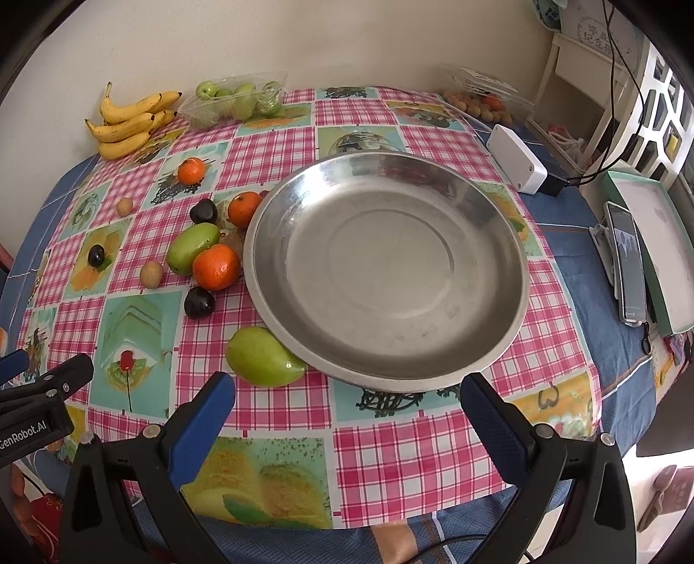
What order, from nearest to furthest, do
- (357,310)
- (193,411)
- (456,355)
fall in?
(193,411), (456,355), (357,310)

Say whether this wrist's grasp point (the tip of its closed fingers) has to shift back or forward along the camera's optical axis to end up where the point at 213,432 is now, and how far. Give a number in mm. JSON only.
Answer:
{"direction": "back", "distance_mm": 49}

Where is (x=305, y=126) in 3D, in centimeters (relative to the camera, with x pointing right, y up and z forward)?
(-5.9, 24.9, 32.5)

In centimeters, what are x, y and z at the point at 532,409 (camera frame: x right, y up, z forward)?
(15.0, -9.0, 16.1)

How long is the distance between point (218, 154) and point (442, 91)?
46.6 centimetres

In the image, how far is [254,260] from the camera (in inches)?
7.28

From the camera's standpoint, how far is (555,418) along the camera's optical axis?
0.509 feet

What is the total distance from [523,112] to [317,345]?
2.203 feet

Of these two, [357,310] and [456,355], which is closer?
[456,355]

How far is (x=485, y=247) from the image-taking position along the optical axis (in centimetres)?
22.6

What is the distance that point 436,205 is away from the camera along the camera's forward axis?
0.253 metres

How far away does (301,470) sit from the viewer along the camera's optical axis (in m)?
0.147

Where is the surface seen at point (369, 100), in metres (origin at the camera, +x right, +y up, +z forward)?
(0.043, 0.360, 0.385)

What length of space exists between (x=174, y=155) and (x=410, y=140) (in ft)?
1.178

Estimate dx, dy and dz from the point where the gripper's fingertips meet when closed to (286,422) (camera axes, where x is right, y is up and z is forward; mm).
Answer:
(-42, -48, 35)

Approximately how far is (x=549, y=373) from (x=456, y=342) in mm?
100

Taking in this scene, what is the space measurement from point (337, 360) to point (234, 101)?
0.409 meters

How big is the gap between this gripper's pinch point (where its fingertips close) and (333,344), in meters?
0.057

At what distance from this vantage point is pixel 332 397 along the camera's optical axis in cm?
17.3

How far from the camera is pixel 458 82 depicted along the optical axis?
31.3cm

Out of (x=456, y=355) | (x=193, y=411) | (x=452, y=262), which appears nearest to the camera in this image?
(x=193, y=411)

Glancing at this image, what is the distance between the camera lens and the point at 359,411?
0.168 m

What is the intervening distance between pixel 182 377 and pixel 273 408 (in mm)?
79

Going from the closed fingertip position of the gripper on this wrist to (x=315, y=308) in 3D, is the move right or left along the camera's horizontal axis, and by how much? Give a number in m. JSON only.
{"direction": "left", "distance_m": 0.024}

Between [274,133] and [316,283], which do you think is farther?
[274,133]

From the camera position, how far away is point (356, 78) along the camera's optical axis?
0.400 meters

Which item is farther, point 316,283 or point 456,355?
point 316,283
